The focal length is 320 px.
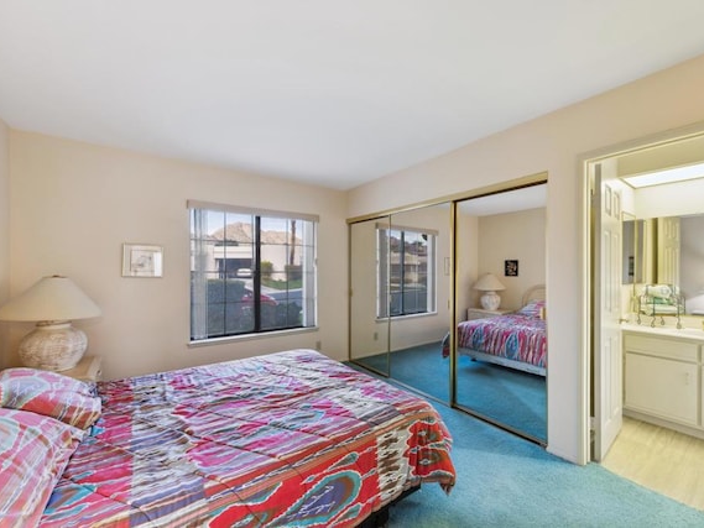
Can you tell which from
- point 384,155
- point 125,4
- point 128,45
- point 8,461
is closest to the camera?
point 8,461

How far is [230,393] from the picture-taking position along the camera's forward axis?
212 centimetres

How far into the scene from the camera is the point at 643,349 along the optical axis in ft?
9.14

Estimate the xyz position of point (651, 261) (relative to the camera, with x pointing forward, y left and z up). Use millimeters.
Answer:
(3082, -2946, 24)

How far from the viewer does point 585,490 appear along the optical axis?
1.95 metres

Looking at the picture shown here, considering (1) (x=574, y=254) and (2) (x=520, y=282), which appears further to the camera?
(2) (x=520, y=282)

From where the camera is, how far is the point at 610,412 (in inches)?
94.6

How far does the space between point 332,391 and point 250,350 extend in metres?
2.06

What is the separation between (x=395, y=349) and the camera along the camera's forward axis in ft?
13.6

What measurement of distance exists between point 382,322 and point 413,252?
1057 mm

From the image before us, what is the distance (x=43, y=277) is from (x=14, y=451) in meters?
2.26

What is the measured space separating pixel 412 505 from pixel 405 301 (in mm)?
2388

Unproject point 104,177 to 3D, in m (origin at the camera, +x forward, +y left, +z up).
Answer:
(3.06, 2.32, 0.81)

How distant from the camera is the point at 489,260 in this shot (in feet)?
9.78

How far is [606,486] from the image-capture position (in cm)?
197

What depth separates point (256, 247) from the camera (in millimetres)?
3998

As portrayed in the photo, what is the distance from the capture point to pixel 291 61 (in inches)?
70.3

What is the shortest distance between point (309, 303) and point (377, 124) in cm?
264

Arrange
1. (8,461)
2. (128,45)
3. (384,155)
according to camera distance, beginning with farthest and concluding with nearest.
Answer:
(384,155)
(128,45)
(8,461)

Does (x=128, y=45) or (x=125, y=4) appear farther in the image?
(x=128, y=45)

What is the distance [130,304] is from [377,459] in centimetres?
284

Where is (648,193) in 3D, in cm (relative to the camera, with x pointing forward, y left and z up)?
(308, -292, 69)

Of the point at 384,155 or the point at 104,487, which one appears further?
the point at 384,155
